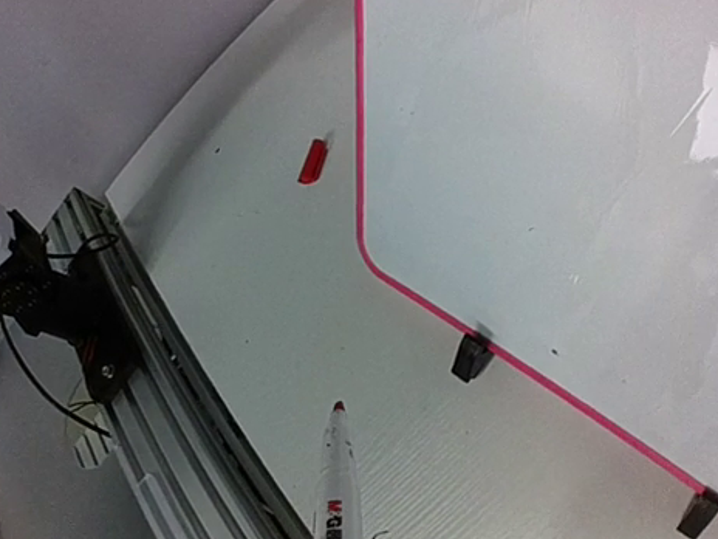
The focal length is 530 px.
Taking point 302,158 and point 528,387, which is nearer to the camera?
point 528,387

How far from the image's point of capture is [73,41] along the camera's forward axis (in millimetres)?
502

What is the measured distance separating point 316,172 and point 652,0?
320 millimetres

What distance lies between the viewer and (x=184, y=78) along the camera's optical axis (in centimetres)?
61.9

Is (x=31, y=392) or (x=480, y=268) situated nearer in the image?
(x=480, y=268)

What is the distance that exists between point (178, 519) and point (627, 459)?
33.4cm

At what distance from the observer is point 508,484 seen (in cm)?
29.4

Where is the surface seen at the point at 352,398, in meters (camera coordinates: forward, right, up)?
(0.364, -0.005, -0.090)

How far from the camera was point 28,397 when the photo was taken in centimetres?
54.6

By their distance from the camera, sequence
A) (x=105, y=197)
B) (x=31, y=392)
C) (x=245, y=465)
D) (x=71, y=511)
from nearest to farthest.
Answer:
(x=245, y=465) → (x=71, y=511) → (x=31, y=392) → (x=105, y=197)

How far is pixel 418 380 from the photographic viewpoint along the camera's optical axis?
1.139 ft

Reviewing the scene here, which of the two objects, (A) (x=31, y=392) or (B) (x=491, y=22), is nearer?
(B) (x=491, y=22)

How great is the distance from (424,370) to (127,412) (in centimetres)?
28.3

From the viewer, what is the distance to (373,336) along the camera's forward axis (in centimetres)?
37.5

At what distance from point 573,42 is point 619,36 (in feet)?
0.076

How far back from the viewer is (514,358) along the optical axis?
299 millimetres

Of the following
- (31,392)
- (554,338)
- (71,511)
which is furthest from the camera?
(31,392)

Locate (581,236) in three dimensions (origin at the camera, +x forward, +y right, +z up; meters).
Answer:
(0.245, 0.109, 0.017)

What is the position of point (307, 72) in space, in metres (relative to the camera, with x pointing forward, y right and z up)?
(0.521, -0.052, 0.203)

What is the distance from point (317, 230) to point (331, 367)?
11.8cm

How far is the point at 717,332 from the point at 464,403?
16.6cm

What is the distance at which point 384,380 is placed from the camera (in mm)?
358

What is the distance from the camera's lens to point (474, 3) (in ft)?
0.794
